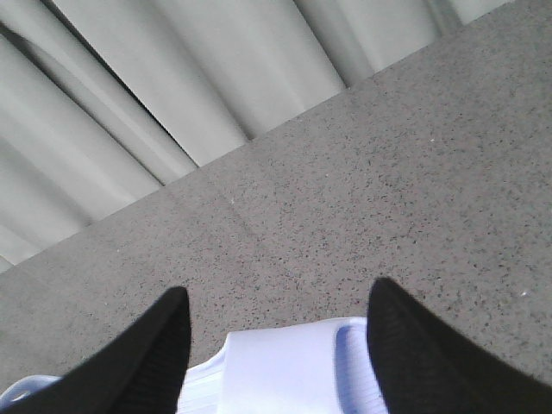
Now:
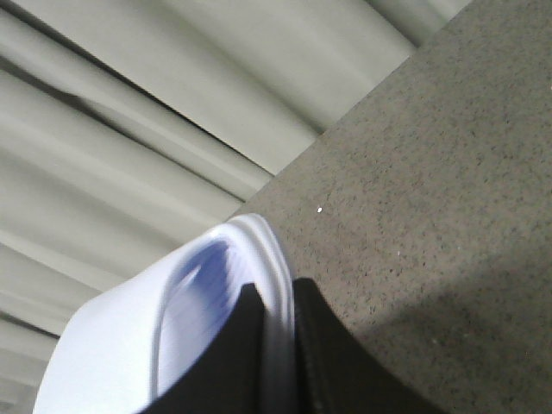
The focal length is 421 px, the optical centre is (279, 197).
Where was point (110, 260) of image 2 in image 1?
[8, 213]
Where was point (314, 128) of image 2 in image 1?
[245, 132]
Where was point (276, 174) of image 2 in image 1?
[201, 166]
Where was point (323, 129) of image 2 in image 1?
[253, 136]
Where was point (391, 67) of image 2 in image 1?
[322, 98]
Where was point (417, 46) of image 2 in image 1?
[347, 86]
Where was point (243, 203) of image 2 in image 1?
[162, 186]
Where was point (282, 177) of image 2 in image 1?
[206, 169]
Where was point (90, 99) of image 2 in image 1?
[35, 46]
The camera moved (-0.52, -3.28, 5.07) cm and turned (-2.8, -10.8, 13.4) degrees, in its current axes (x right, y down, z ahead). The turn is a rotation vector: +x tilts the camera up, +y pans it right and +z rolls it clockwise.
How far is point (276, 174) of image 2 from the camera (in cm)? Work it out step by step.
Same point in image 1: (201, 166)
Lens distortion: small
With the camera's turn undone = (201, 166) rotated by (2.8, 10.8, -13.4) degrees = (273, 156)
Disparity in y = 156 - 174 = -18 px
Pixels from centre = 156 - 197 = -41 px
Depth = (focal length * move down - pixels from centre * move ahead) / disparity = (421 * (-3.28) - (-41) * 5.07) / (-18) = (-1380.88 - (-207.87)) / (-18) = -1173.01 / (-18) = 65.2 cm
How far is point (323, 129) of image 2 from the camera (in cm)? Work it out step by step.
Same point in image 1: (253, 136)
Lens distortion: small
With the camera's turn undone = (253, 136) rotated by (2.8, 10.8, -13.4) degrees = (316, 113)
Disparity in y = 113 - 129 = -16 px
Pixels from centre = 113 - 197 = -84 px
Depth = (focal length * move down - pixels from centre * move ahead) / disparity = (421 * (-3.28) - (-84) * 5.07) / (-16) = (-1380.88 - (-425.88)) / (-16) = -955 / (-16) = 59.7 cm
